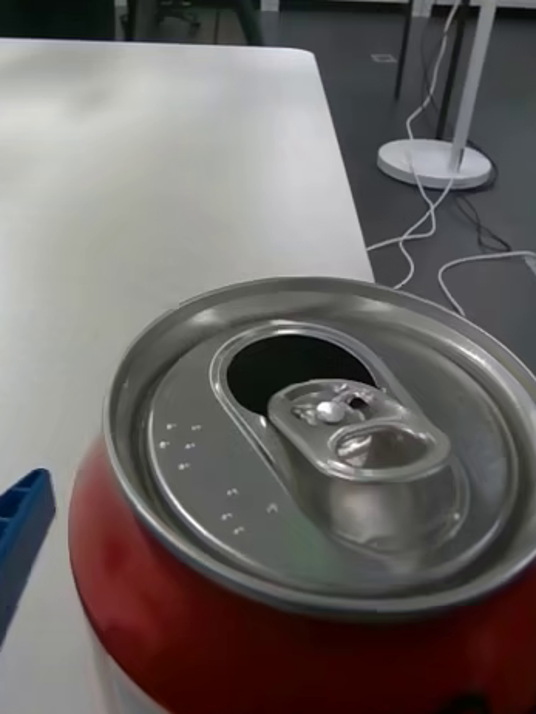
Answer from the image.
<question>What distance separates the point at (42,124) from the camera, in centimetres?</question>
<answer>53.2cm.</answer>
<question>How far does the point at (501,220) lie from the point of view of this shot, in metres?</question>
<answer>2.092m.</answer>
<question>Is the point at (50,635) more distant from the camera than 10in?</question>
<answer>No.</answer>
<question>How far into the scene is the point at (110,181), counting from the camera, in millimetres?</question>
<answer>434mm.</answer>
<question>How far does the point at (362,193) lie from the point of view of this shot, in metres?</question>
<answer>2.298m.</answer>
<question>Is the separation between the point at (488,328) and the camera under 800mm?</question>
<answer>No.</answer>
